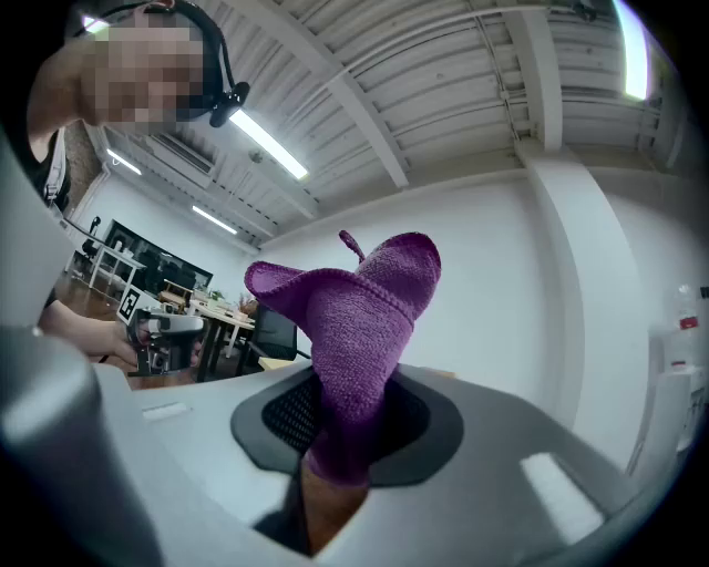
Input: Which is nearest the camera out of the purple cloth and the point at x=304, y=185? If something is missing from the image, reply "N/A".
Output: The purple cloth.
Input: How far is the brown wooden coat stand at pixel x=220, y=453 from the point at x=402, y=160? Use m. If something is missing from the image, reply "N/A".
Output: N/A
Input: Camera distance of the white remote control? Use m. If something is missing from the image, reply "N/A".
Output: N/A
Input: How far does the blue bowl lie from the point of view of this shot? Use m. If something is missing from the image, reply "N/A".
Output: N/A
